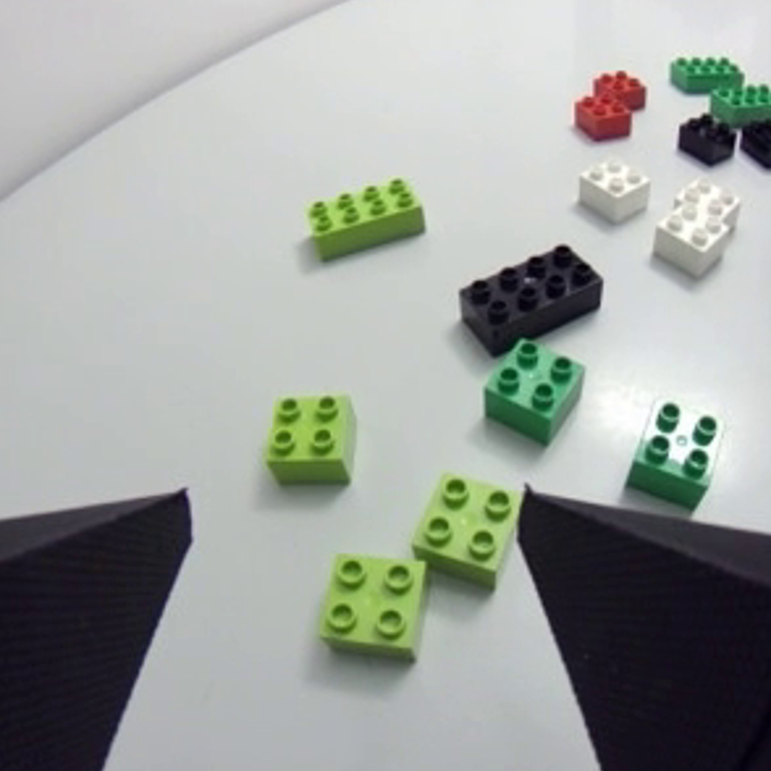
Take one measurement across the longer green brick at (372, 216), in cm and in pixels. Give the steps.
Physical size: about 6.1 cm
Opposite edges: (314, 233), (417, 203)
Size in pixels = sqrt((417 - 314)^2 + (233 - 203)^2) = 107 px
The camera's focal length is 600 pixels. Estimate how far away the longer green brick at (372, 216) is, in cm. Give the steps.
Depth = focal length * physical size / size in pixels = 600 * 6.1 / 107 = 34.2 cm
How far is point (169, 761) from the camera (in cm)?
17.0
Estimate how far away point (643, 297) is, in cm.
27.3
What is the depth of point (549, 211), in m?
0.33
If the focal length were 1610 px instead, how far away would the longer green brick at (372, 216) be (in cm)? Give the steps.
Depth = focal length * physical size / size in pixels = 1610 * 6.1 / 107 = 91.8 cm
